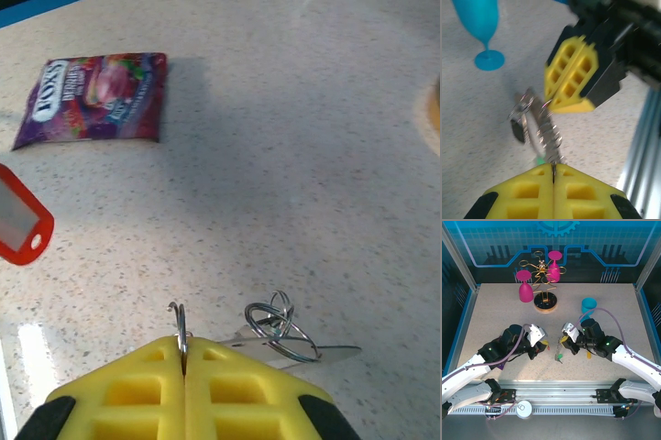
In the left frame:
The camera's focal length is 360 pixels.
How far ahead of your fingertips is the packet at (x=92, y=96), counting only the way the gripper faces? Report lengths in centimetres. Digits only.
34.0
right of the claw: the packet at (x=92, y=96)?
No.
